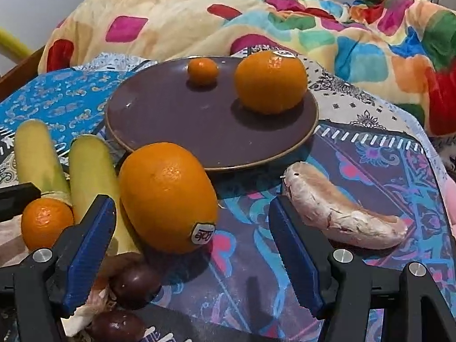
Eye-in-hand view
Q: What would you say the width of the large orange seen at (167, 194) is? I need it in centimeters.
A: around 4.4 cm
Q: The brown plate and the large orange seen at (167, 194): which is further from the camera?
A: the brown plate
Q: how far away is the sticker seen at (202, 235) from the large orange seen at (167, 194)
I need it in centimeters.
A: around 2.6 cm
Q: For this image, determine the depth of the sticker seen at (202, 235). I need it in centimeters.
A: around 12.5 cm
